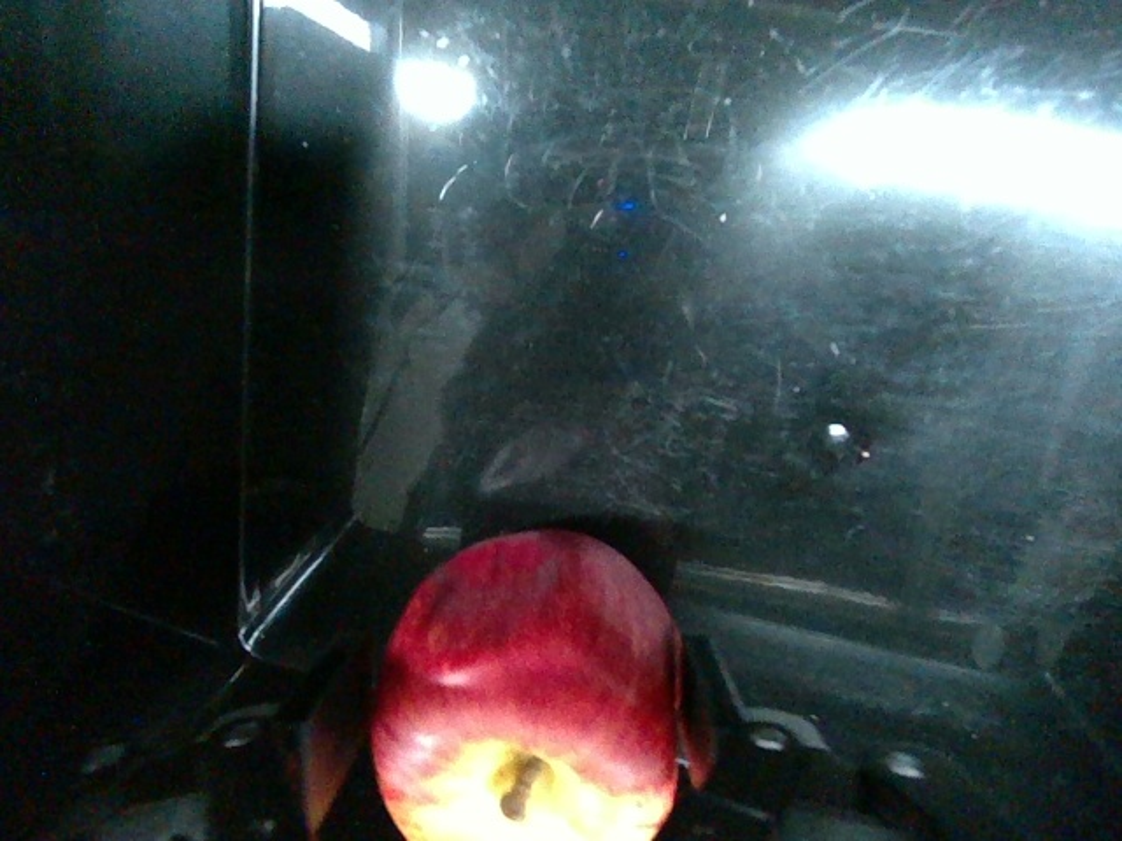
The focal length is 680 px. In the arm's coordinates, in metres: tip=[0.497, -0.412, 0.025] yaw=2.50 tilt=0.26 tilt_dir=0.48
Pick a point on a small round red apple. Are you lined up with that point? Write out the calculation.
Small round red apple: at (525, 692)
Where the gripper would land: (524, 684)
Error right in the picture ~ 0.008 m
Error up in the picture ~ 0.028 m
Picture right, in the arm's axes = (cos(yaw), sin(yaw)) = (cos(2.50), sin(2.50)) = (-0.801, 0.598)
Picture up, in the arm's axes = (-sin(yaw), cos(yaw)) = (-0.598, -0.801)
Move = error right * picture right + error up * picture up = 0.008 * (-0.801, 0.598) + 0.028 * (-0.598, -0.801) = (-0.023, -0.018) m
Target = tip + move = (0.497, -0.412) + (-0.023, -0.018) = (0.474, -0.430) m
Distance to move = sqrt((-0.023)**2 + (-0.018)**2) = 0.029 m
Lined up (within 0.02 m)? 0.029 >= 0.02, so no
